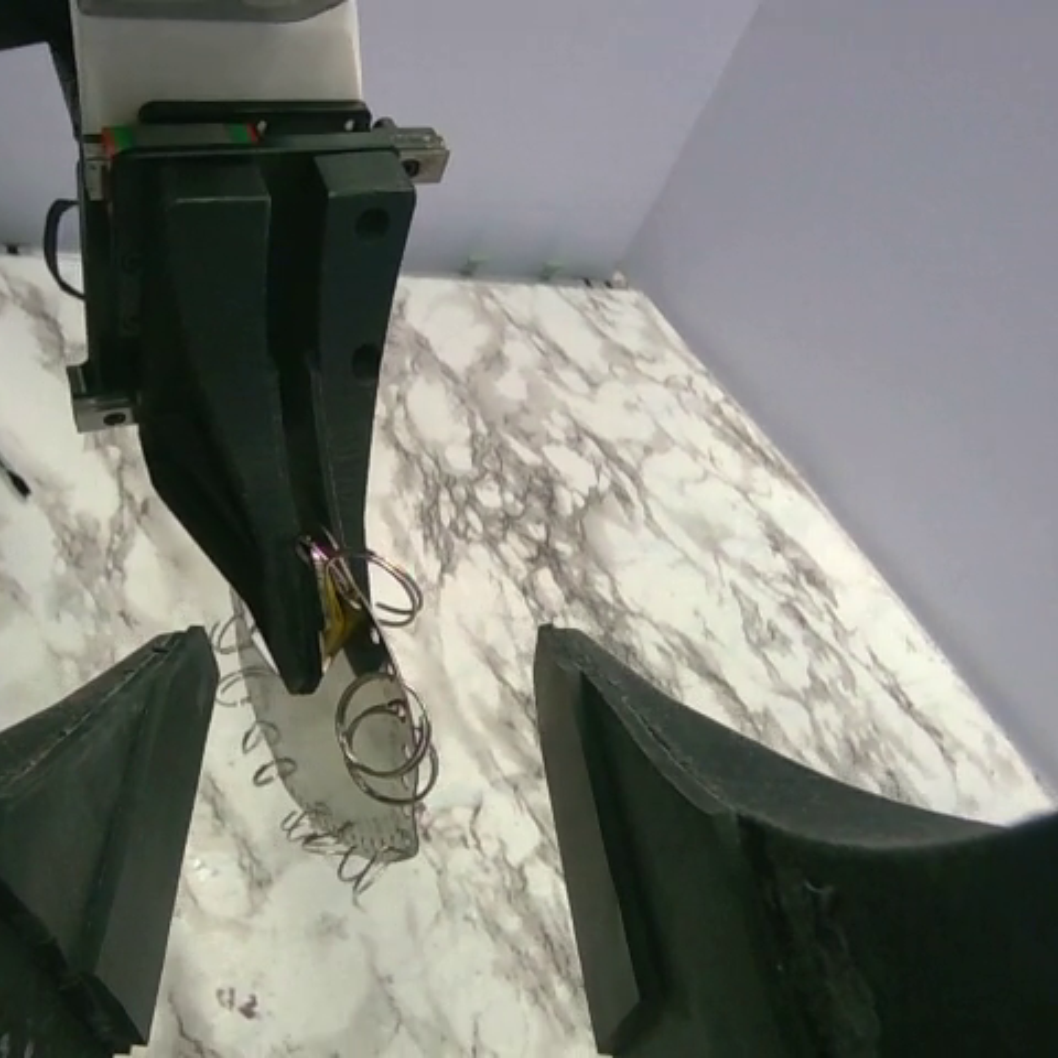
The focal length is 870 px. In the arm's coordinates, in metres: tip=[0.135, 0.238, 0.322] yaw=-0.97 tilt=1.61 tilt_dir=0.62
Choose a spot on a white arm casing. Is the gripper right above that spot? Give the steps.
White arm casing: pixel (135, 60)
Where the gripper would land: (173, 1053)
Error right in the picture ~ -0.062 m
Error up in the picture ~ 0.091 m
Picture right, in the arm's axes = (cos(yaw), sin(yaw)) = (cos(-0.97), sin(-0.97)) = (0.565, -0.825)
Picture up, in the arm's axes = (-sin(yaw), cos(yaw)) = (0.825, 0.565)
Move = error right * picture right + error up * picture up = -0.062 * (0.565, -0.825) + 0.091 * (0.825, 0.565) = (0.040, 0.103) m
Goal = tip + move = (0.135, 0.238) + (0.040, 0.103) = (0.175, 0.341) m
Distance to move = sqrt(0.040**2 + 0.103**2) = 0.110 m
Lined up (within 0.02 m)? 0.110 >= 0.02, so no
